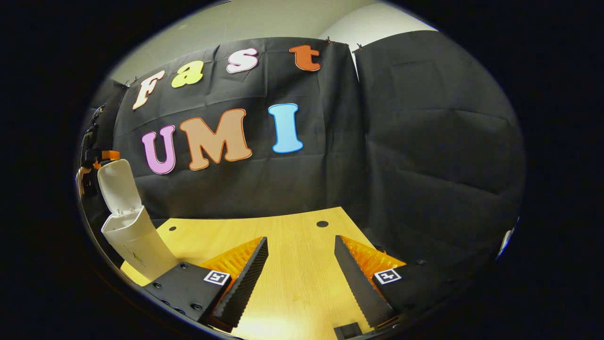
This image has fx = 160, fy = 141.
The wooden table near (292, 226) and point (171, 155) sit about 31.8 inches from each other.
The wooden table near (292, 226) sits 27.9 inches from the camera.
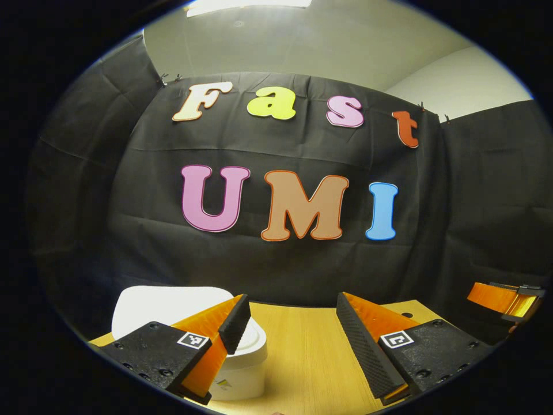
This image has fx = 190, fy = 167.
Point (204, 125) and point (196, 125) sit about 1.6 inches from each other.
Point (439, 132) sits 26.0 inches from the camera.
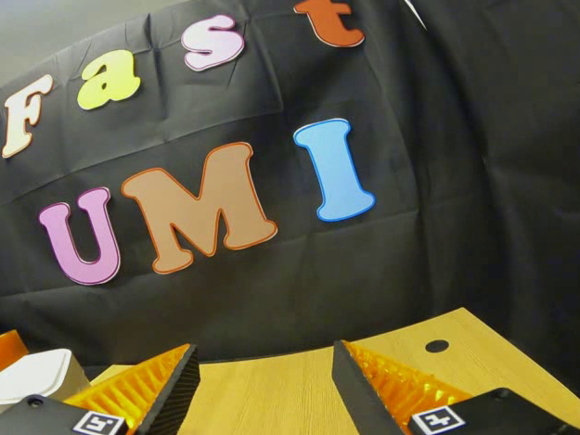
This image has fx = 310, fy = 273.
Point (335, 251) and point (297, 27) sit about 32.3 inches from each other.
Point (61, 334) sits 26.4 inches from the camera.
